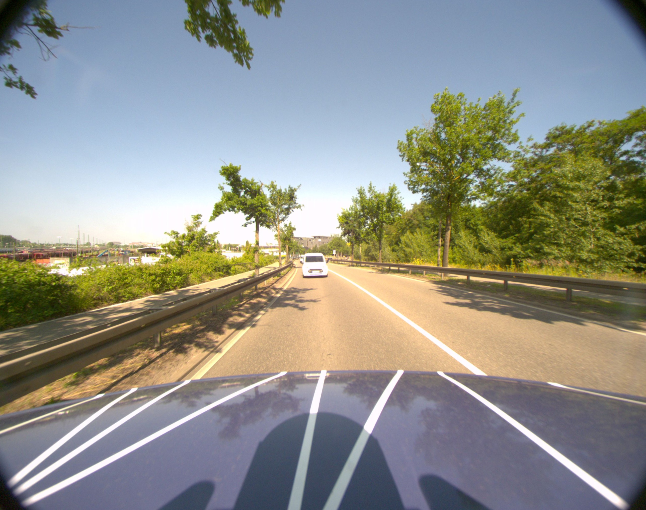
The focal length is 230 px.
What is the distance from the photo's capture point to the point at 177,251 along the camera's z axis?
1772cm

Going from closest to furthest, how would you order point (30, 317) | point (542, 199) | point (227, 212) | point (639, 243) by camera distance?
point (30, 317)
point (227, 212)
point (639, 243)
point (542, 199)

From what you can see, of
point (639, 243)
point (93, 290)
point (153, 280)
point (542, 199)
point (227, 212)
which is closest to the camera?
point (93, 290)

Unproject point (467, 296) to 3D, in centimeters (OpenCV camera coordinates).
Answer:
(535, 148, 850)

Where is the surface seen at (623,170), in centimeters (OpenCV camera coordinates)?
(1961, -567, 1486)

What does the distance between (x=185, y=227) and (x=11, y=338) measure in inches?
582

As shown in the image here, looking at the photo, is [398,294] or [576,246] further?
[576,246]

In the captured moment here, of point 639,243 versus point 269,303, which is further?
point 639,243

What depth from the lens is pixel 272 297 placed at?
29.5 ft

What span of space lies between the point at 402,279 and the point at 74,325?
14.6 metres

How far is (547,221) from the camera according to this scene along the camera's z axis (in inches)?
543

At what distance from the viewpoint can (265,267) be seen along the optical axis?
3194 cm

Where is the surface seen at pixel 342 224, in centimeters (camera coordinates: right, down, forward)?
(302, -539, 3681)

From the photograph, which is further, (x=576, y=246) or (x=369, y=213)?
(x=369, y=213)

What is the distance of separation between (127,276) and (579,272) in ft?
71.9

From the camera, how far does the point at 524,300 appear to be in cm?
718

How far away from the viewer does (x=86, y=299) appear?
247 inches

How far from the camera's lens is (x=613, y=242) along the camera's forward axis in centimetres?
1203

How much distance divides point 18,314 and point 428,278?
16.4 meters

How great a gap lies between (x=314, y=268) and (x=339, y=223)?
22676 mm

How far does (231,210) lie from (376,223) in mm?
15972

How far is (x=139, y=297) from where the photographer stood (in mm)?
7978

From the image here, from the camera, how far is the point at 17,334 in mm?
4598
